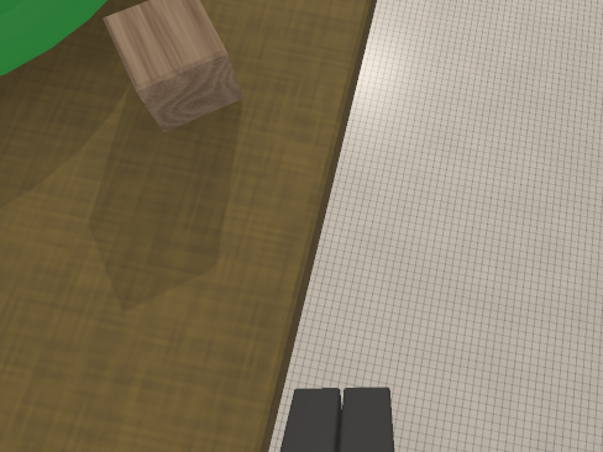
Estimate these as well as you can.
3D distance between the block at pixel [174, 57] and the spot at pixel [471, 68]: 828 mm
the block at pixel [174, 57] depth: 225 mm
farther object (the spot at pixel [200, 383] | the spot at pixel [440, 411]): the spot at pixel [440, 411]
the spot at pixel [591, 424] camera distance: 770 mm
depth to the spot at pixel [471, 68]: 952 mm
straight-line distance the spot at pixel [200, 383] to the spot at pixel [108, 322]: 43 mm
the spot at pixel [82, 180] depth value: 253 mm
